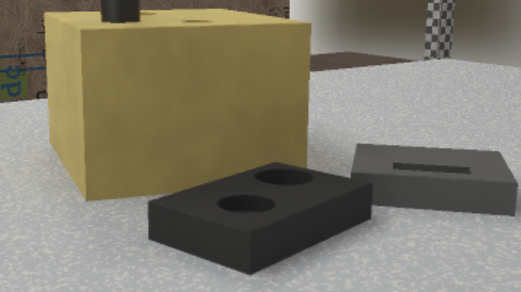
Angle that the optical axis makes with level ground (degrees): 14°
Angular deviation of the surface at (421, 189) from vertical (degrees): 0°
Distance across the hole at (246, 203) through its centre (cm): 2.2 centimeters
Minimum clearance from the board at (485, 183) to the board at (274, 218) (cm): 1.1 centimeters
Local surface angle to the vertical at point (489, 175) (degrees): 88°
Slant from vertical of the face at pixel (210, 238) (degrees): 0°
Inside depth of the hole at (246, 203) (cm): 0.6 centimeters
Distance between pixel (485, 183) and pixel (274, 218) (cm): 10.7 centimeters
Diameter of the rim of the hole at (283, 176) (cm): 2.5 centimeters
